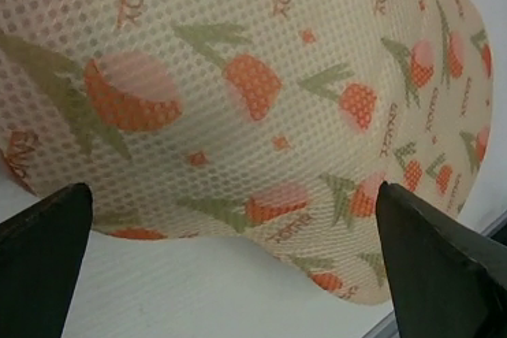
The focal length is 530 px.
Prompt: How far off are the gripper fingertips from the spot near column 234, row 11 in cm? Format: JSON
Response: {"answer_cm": 5.4}

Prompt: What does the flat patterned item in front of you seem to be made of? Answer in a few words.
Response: Thin, textured fabric-like material

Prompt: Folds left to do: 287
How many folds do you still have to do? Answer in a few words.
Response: 287 folds

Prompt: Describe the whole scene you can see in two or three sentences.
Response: A beige, dimpled sheet with wavy edges and a print of orange-red shapes and green leaves lies on a pale surface. Two dark gripper fingers reach in from the lower left and lower right. The pale surface is mostly bare below the sheet.

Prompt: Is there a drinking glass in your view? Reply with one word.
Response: No

